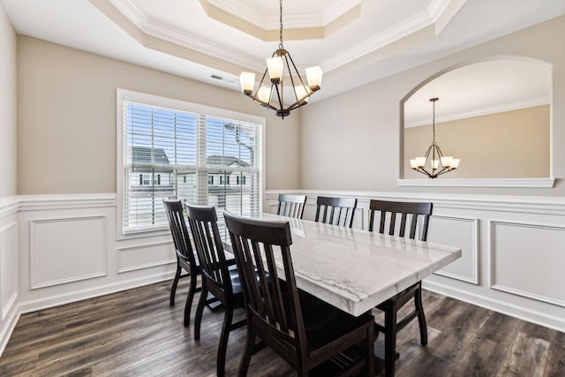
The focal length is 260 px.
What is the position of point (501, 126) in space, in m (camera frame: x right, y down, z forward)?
(4.18, -1.18, 4.93)

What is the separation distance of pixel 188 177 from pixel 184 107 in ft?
2.80

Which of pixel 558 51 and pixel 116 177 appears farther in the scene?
pixel 116 177

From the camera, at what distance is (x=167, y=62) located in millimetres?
2805

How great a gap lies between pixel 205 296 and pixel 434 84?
420cm

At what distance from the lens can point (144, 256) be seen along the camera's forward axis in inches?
115

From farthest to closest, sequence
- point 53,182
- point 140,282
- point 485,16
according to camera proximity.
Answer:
point 140,282, point 53,182, point 485,16

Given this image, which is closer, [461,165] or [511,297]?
[511,297]

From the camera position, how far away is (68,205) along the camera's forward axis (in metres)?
2.48

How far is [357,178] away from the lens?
352 cm

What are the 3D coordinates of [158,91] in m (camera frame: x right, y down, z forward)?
(-1.44, -1.13, 3.00)

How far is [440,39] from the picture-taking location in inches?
92.5

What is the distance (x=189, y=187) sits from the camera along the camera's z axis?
10.6ft

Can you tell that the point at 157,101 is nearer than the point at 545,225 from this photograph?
No

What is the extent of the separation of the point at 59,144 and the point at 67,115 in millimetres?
290

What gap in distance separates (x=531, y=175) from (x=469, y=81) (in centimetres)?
220

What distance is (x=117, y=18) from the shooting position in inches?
86.4

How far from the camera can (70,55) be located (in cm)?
248

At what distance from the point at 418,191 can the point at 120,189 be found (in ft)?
10.6

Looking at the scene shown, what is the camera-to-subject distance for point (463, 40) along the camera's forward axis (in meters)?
2.37

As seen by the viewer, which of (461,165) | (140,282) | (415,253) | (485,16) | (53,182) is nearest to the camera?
(415,253)

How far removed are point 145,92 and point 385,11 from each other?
8.49 feet

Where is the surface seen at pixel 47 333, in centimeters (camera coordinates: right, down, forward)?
(-180, 111, 198)
